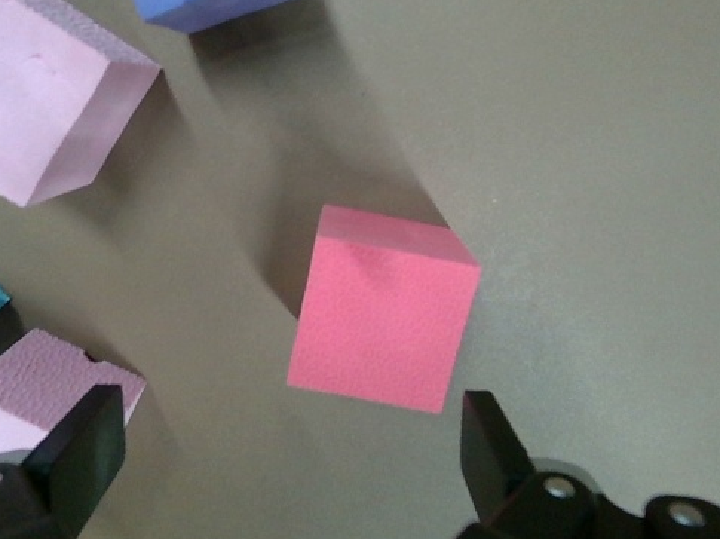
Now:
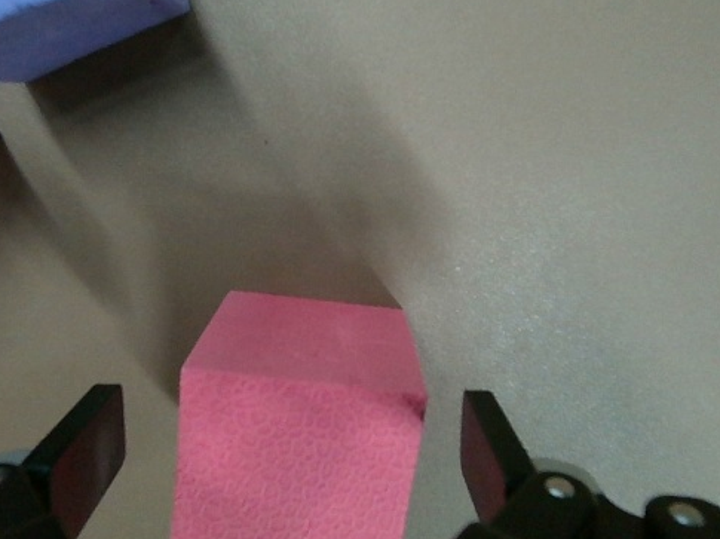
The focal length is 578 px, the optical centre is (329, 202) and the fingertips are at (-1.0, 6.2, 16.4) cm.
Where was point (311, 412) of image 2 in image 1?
[400, 273]
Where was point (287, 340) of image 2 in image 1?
[377, 233]
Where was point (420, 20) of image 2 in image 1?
[485, 12]
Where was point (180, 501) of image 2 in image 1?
[301, 330]
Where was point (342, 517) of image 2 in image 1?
[412, 350]
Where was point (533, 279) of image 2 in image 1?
[550, 214]
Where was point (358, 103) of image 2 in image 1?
[434, 70]
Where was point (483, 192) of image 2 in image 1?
[518, 145]
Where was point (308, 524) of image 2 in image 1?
[388, 354]
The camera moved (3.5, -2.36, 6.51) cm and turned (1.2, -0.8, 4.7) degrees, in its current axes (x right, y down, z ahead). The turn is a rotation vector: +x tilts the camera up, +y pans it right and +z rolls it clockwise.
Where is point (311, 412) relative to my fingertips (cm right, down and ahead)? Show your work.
Same point in image 1: (400, 273)
Lens distortion: small
Without the rotation = (400, 273) rotated by (-1.2, 0.8, -4.7) degrees = (415, 279)
Parallax in y = 279 - 412 = -133 px
Pixels from centre = 279 - 202 = 77 px
Depth = (focal length · move down - pixels from centre · move ahead) / parallax = (578 · (-2.36) - 77 · 6.51) / (-133) = (-1364.08 - 501.27) / (-133) = -1865.35 / (-133) = 14.0 cm
Right of the camera = (x - centre x) · depth / focal length = (311 - 329) · 14.0 / 578 = -0.4 cm
Down from the camera = (y - centre y) · depth / focal length = (412 - 202) · 14.0 / 578 = 5.1 cm
Offset = (right, down, depth) - fingertips = (-0.4, 5.1, 14.0) - (-1.0, 6.2, 16.4) = (0.6, -1.1, -2.4) cm
Between the fingers? maybe
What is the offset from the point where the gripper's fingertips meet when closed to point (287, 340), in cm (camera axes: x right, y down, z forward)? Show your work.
Same point in image 1: (377, 233)
Lens distortion: small
Without the rotation = (377, 233) rotated by (-1.2, 0.8, -4.7) degrees = (388, 241)
Parallax in x = 388 - 287 = 101 px
Pixels from centre = 388 - 329 = 59 px
Depth = (focal length · move right - pixels from centre · move ahead) / parallax = (578 · 3.5 - 59 · 6.51) / 101 = (2023 - 384.09) / 101 = 1638.91 / 101 = 16.2 cm
Right of the camera = (x - centre x) · depth / focal length = (287 - 329) · 16.2 / 578 = -1.2 cm
Down from the camera = (y - centre y) · depth / focal length = (340 - 202) · 16.2 / 578 = 3.9 cm
Offset = (right, down, depth) - fingertips = (-1.2, 3.9, 16.2) - (-1.0, 6.2, 16.4) = (-0.2, -2.3, -0.2) cm
Between the fingers? no
